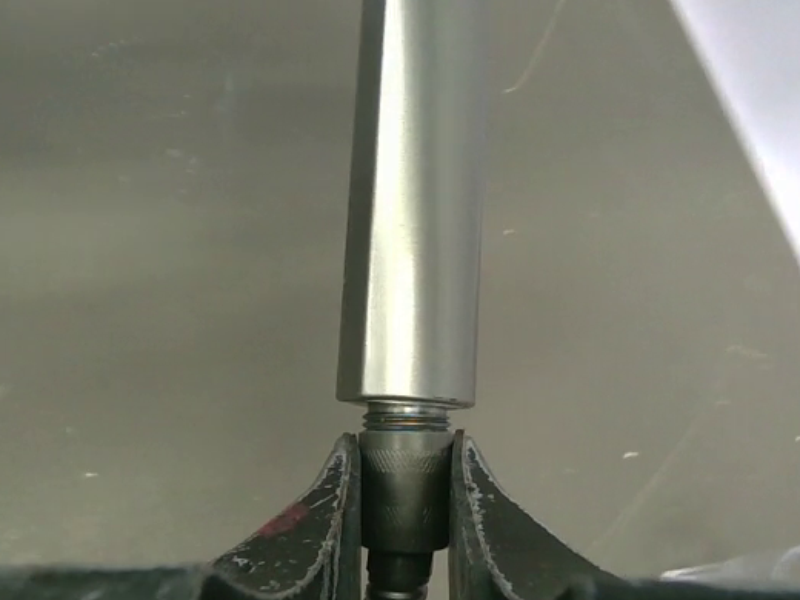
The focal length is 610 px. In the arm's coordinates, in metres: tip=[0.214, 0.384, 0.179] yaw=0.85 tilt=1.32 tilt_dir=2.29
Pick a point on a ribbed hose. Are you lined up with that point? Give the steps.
Ribbed hose: at (396, 576)
Going straight down, the gripper lands at: (414, 451)
Error right in the image ≈ -0.007 m
Error up in the image ≈ -0.030 m
Image right, in the arm's axes = (cos(yaw), sin(yaw)) = (cos(0.85), sin(0.85)) = (0.660, 0.751)
Image up, in the arm's axes = (-sin(yaw), cos(yaw)) = (-0.751, 0.660)
Move = error right * image right + error up * image up = -0.007 * (0.660, 0.751) + (-0.030) * (-0.751, 0.660) = (0.018, -0.025) m
New position = tip + move = (0.214, 0.384) + (0.018, -0.025) = (0.232, 0.359) m
Distance to move = sqrt(0.018^2 + (-0.025)^2) = 0.031 m
Lined up (within 0.02 m)? 0.031 >= 0.02, so no
